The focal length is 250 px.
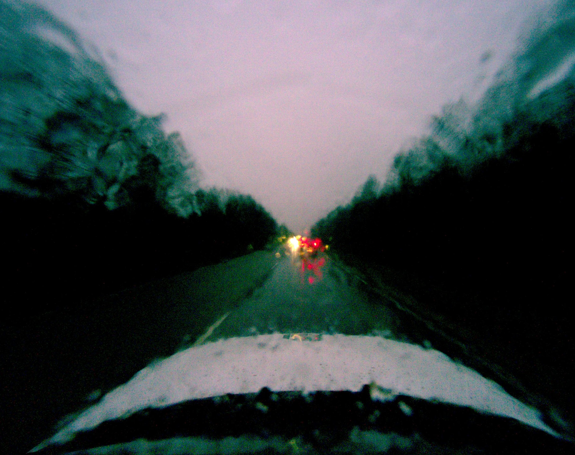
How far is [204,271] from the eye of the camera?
40.7 ft

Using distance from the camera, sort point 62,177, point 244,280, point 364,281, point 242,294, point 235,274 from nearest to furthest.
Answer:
point 242,294 → point 364,281 → point 244,280 → point 235,274 → point 62,177

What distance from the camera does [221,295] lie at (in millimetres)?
6914

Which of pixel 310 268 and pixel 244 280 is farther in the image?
pixel 310 268

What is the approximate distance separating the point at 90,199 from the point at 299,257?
48.4ft

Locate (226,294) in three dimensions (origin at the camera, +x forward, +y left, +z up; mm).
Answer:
(7018, 1707, -1874)

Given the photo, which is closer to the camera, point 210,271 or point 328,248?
point 210,271

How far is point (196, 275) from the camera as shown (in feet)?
35.2

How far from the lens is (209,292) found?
7.48 metres

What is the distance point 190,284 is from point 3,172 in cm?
851

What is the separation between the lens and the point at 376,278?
9413 millimetres

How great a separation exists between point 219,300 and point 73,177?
10.8 metres

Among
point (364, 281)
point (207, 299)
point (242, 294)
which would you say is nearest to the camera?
point (207, 299)

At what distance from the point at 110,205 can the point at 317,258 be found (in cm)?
1524

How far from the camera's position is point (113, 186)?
51.2ft

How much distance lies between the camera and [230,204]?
43.9 m

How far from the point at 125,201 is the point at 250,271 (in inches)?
364

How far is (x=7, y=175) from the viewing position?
1081 centimetres

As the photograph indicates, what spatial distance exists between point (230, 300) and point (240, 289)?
118 centimetres

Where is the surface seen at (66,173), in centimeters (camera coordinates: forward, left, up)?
(1197, 994, 236)

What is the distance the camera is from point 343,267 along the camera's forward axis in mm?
12912

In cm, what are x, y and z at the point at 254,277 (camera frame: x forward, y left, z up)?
(989, 129, -200)

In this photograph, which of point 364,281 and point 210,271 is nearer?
point 364,281
